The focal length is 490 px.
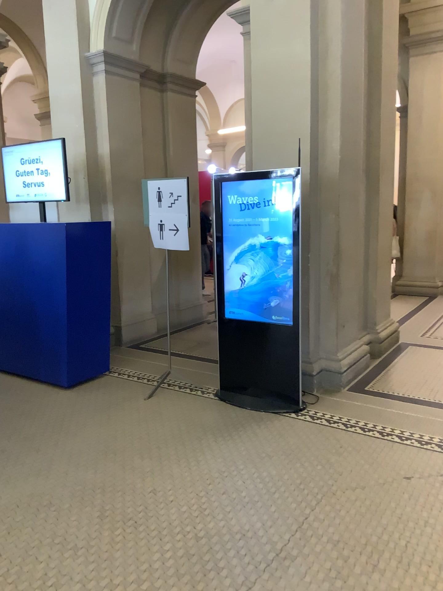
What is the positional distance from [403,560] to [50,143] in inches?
160

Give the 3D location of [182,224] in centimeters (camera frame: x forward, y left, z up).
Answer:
(412, 34, 59)

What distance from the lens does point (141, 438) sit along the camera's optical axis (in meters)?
3.37

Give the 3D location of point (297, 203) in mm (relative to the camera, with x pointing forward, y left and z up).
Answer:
(3590, -549, 661)

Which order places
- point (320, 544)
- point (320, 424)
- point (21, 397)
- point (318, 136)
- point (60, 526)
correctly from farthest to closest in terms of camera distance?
1. point (21, 397)
2. point (318, 136)
3. point (320, 424)
4. point (60, 526)
5. point (320, 544)

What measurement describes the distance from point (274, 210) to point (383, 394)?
1.76 meters

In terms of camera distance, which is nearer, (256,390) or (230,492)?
(230,492)

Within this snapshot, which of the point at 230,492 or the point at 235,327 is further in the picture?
the point at 235,327

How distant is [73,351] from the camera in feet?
14.4

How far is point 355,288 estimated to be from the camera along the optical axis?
15.4 feet

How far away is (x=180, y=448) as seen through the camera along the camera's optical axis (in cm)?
322

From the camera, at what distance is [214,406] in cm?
391

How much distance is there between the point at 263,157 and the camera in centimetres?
418

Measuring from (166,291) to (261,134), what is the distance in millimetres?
1552

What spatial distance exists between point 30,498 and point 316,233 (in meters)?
2.78

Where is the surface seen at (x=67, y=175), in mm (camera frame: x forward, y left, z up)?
(4488, 1419, 1079)

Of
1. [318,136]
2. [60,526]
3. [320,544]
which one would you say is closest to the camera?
[320,544]

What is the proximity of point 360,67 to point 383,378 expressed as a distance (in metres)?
2.67

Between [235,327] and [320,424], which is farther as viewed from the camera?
[235,327]

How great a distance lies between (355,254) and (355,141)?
1013 millimetres

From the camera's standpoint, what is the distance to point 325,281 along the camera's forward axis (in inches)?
162

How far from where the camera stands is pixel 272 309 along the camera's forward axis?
3.84 m

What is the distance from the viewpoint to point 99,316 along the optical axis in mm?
4527
